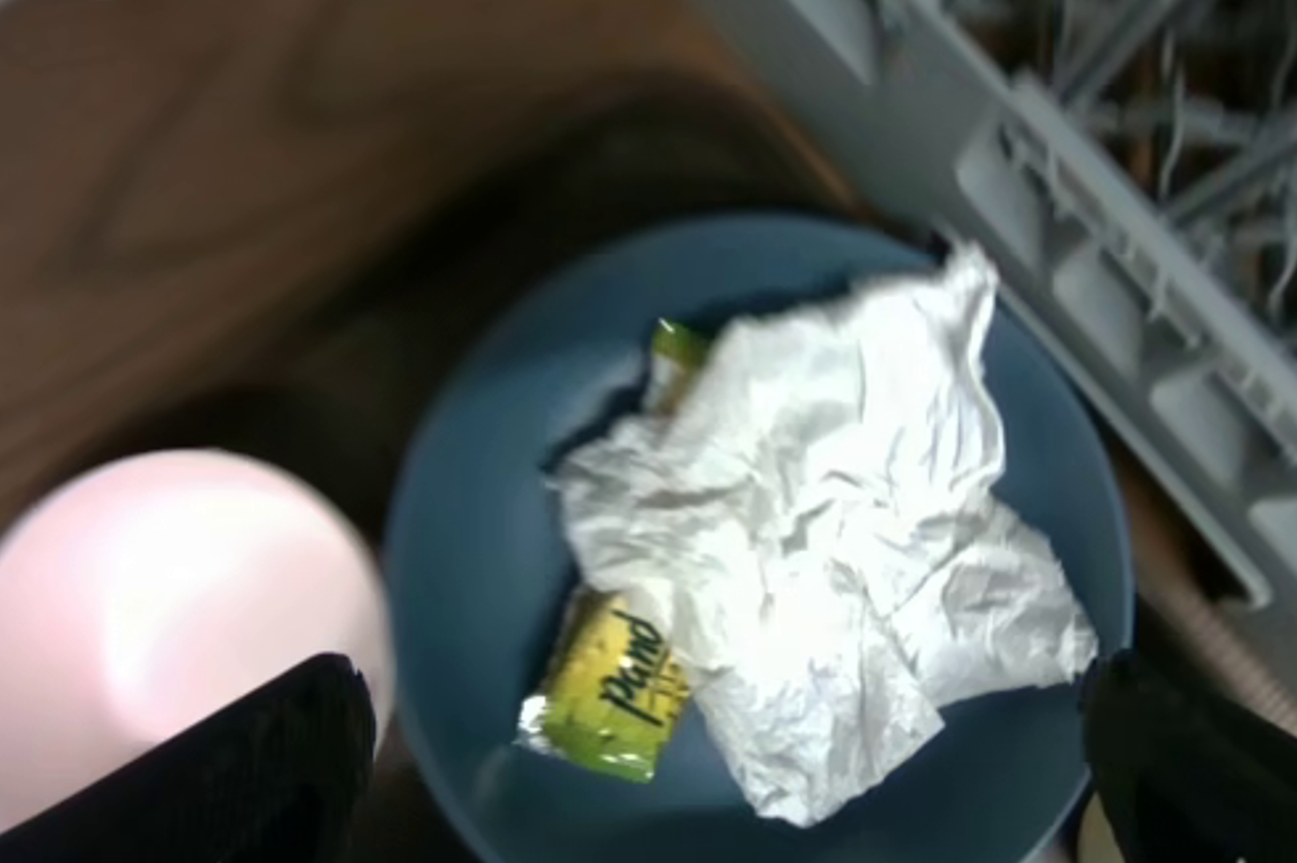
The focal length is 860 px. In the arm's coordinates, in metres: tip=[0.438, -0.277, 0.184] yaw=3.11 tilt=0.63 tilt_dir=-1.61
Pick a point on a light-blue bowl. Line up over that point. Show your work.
Light-blue bowl: pixel (975, 800)
Where the gripper would land: (712, 603)
Gap right in the picture ≈ 0.074 m
Gap up in the picture ≈ -0.053 m
Picture right, in the arm's axes = (cos(yaw), sin(yaw)) = (cos(3.11), sin(3.11)) = (-1.000, 0.032)
Picture up, in the arm's axes = (-sin(yaw), cos(yaw)) = (-0.032, -1.000)
Move = gap right · picture right + gap up · picture up = 0.074 · (-1.000, 0.032) + (-0.053) · (-0.032, -1.000) = (-0.072, 0.055) m
Goal = tip + move = (0.438, -0.277) + (-0.072, 0.055) = (0.366, -0.222) m
Length of the move = √((-0.072)² + 0.055²) = 0.091 m
Already lined up (within 0.02 m)? 0.091 ≥ 0.02, so no
